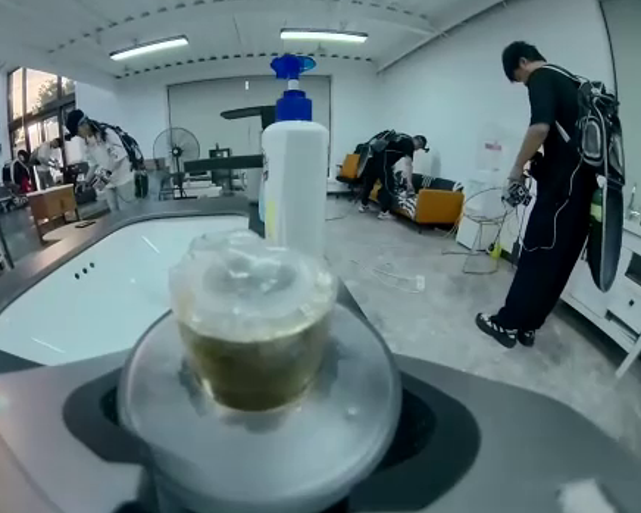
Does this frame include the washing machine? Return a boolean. false
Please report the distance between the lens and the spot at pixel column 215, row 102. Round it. approximately 12 feet
